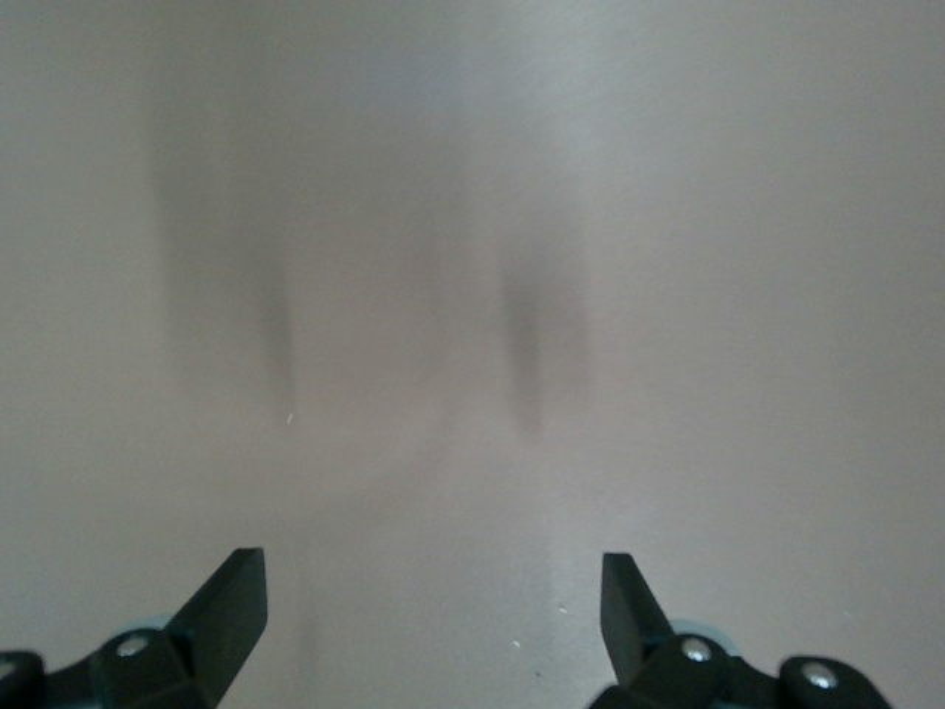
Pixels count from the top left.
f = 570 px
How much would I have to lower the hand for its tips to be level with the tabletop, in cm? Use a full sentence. The tool tip's height over the tabletop is 5.7 cm.
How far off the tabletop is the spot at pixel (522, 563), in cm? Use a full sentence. The spot at pixel (522, 563) is 0.0 cm above the tabletop.
